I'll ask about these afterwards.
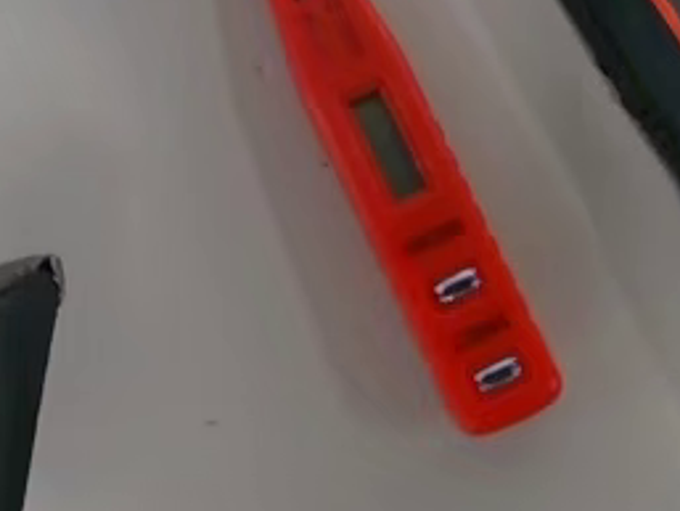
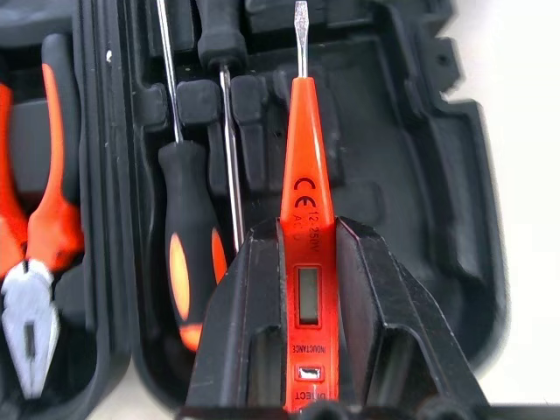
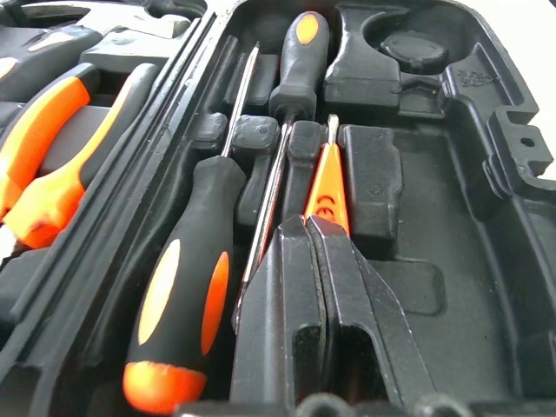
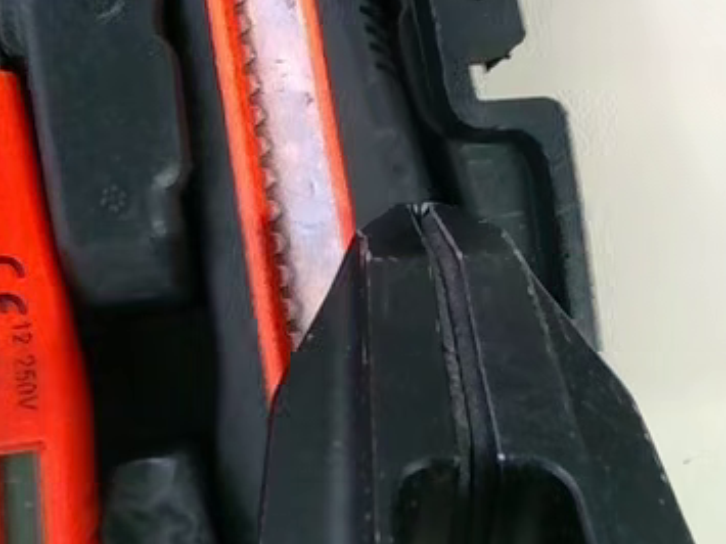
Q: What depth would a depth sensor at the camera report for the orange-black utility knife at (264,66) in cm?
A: around 11.4 centimetres
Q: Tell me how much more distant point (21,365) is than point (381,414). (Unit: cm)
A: around 3.9 centimetres
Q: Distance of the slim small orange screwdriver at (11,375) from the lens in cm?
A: around 10.1 centimetres
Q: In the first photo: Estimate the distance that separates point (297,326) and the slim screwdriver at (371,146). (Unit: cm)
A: around 3.0 centimetres
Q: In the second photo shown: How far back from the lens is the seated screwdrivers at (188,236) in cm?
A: around 13.1 centimetres
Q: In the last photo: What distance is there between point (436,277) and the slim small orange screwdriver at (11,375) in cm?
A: around 5.8 centimetres
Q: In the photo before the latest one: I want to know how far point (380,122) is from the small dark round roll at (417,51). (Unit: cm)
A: around 5.7 centimetres
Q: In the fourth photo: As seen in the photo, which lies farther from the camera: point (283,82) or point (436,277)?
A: point (283,82)
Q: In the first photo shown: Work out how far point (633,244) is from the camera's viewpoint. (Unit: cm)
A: around 16.4 centimetres
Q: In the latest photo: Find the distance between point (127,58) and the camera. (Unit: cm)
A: around 10.6 centimetres
